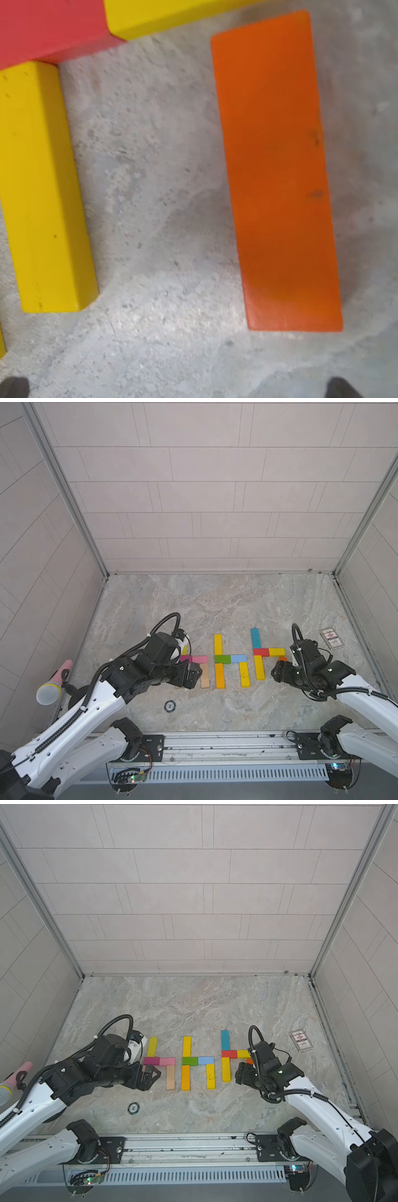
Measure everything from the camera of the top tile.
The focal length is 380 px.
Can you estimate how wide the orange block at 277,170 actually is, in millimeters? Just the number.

29

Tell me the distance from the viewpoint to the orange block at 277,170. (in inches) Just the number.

4.5

